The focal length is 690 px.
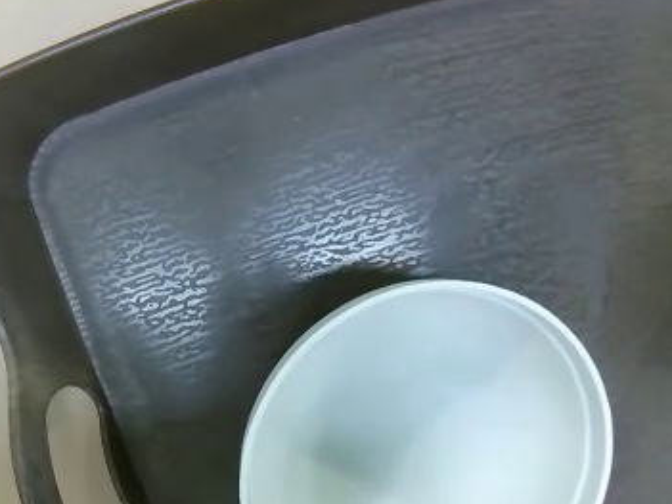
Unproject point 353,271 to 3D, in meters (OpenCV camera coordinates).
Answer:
(0.006, 0.006, 0.237)

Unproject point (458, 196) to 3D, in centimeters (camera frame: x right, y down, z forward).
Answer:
(4.4, -2.0, 24.6)

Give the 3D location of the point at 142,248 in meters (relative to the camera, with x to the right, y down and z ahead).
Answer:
(-0.062, -0.002, 0.218)

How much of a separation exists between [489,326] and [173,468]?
0.12m

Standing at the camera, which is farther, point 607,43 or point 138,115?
point 607,43

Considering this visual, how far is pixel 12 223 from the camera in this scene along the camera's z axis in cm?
20.1

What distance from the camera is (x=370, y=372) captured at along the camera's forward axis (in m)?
0.21

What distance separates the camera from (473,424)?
220 millimetres

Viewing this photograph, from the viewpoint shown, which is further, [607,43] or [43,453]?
[607,43]

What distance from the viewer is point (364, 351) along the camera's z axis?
0.21 m

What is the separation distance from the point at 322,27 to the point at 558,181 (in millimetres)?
104

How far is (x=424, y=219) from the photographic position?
9.56 inches

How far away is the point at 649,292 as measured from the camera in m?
0.27

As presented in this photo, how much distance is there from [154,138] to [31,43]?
0.173 feet

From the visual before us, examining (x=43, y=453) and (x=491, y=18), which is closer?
(x=43, y=453)

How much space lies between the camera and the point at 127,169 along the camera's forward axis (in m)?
0.21

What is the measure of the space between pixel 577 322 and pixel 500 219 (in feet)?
0.17

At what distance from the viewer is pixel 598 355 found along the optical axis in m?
0.27

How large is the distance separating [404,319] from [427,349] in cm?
1.3

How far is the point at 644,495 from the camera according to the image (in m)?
0.28

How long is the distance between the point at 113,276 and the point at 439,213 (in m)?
0.11
